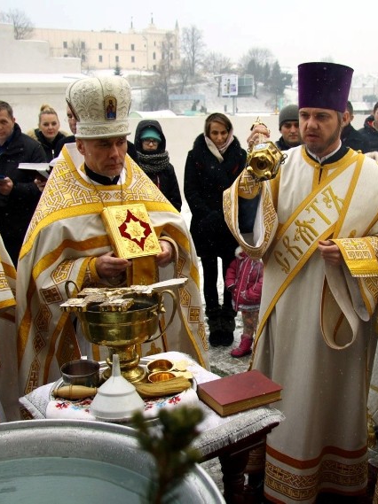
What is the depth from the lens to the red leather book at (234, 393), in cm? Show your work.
Opposite edges: (204, 403), (276, 383)
Actual size across the view ≈ 27.4 cm
Size in pixels = sqrt((276 - 204)^2 + (403 - 383)^2) = 75 px
Focal length ≈ 550 px
Distance = focal length * actual size / size in pixels = 550 * 27.4 / 75 = 200.9 cm
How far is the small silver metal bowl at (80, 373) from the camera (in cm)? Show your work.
Opposite edges: (61, 373), (99, 373)
Actual size across the view ≈ 14.4 cm
Size in pixels = 99 - 61 = 38 px
Distance = focal length * actual size / size in pixels = 550 * 14.4 / 38 = 208.4 cm
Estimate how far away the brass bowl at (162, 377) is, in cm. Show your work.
Opposite edges: (148, 379), (175, 374)
Actual size across the view ≈ 10.7 cm
Size in pixels = sqrt((175 - 148)^2 + (379 - 374)^2) = 27 px
Distance = focal length * actual size / size in pixels = 550 * 10.7 / 27 = 218.0 cm
